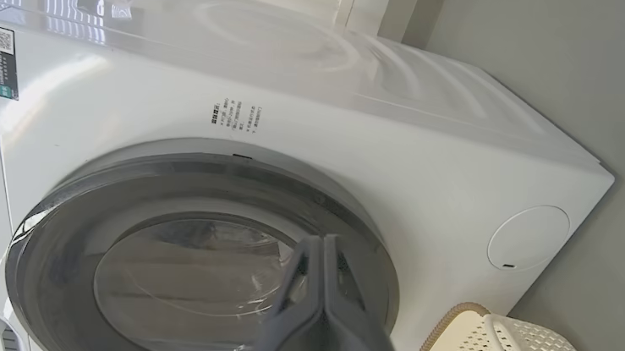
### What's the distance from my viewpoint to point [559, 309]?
20.6 inches from the camera.

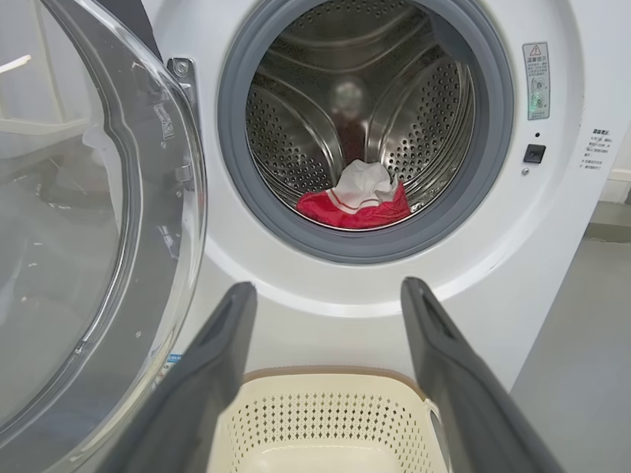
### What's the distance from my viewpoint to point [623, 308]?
34.2 inches from the camera.

